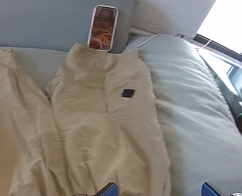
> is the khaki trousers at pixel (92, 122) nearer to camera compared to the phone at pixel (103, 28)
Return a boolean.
true
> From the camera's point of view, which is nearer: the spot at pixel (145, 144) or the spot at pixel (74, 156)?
the spot at pixel (74, 156)
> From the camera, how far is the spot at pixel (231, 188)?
12.1 inches
